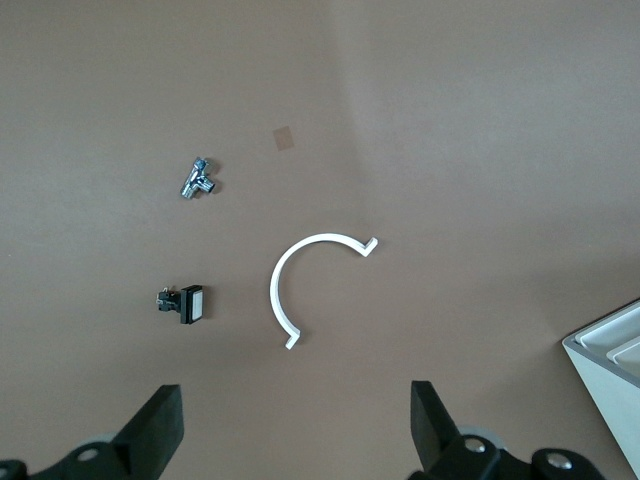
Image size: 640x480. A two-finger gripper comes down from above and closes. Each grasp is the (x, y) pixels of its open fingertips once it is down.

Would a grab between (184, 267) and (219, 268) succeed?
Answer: No

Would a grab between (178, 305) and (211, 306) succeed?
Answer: Yes

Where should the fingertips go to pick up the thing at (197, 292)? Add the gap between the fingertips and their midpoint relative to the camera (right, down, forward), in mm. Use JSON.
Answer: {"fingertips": [[187, 280], [199, 324]], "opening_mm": 67, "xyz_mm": [-187, 85, 558]}

